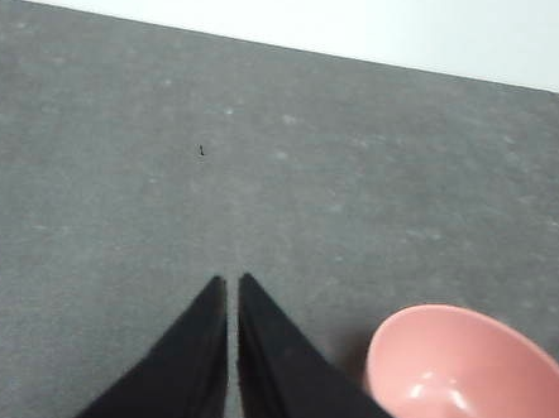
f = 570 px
If we only count the gripper's forward direction, how far is the red bowl at pixel 479,385 from the fingertips? Roughly is fine. Reply in plain English. 17cm or so.
Left/right offset of the red bowl at pixel 479,385 with respect to the end effector? Roughly is fine. Reply in plain English. 14cm to the right, approximately.
wrist camera: gripper needs up or down to point at the red bowl at pixel 479,385? Reply in plain English. Camera frame says down.
